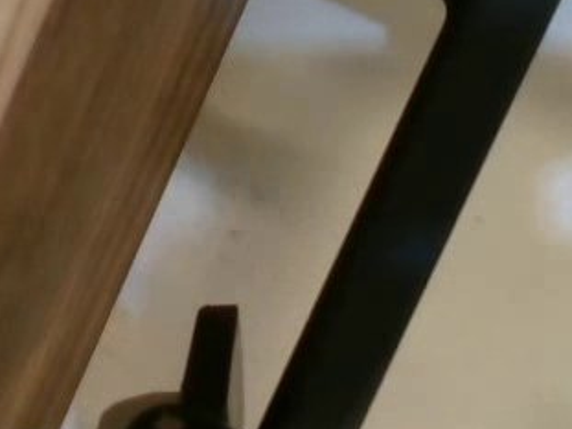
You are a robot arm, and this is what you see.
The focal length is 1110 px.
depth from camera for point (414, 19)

24.0 centimeters

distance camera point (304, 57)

24.5 centimeters

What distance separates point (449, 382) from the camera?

24.6 centimeters

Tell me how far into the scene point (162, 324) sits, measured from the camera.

25.5 centimeters

